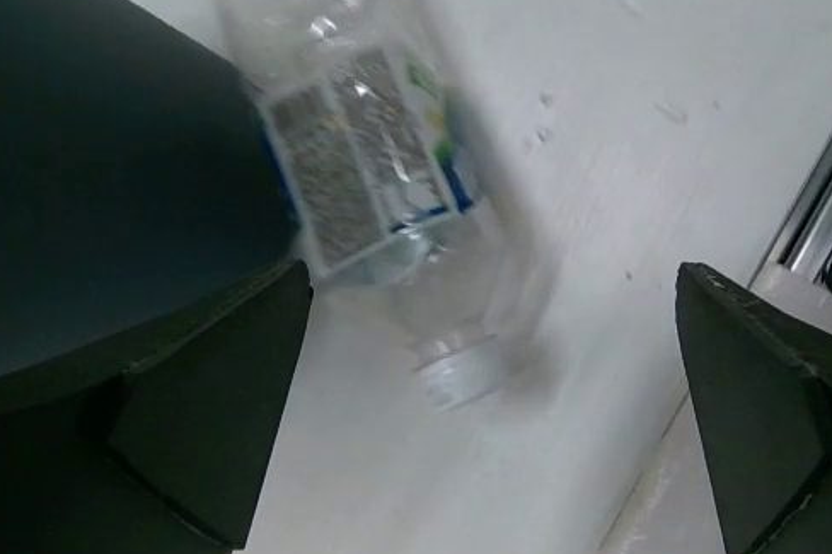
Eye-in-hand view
Q: What lateral offset do the fingertips have to make up to be aligned with the white cap?
A: 12 millimeters left
